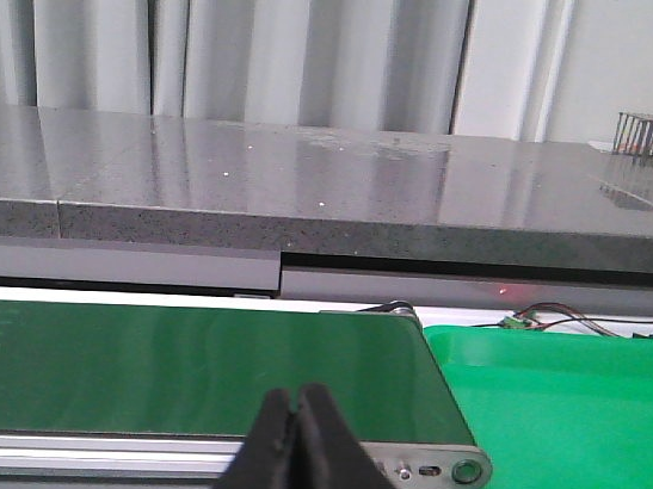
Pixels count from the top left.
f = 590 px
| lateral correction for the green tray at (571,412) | Right |
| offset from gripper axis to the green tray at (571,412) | 21.8 cm right, 19.9 cm down |
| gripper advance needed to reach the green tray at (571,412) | 30.7 cm |
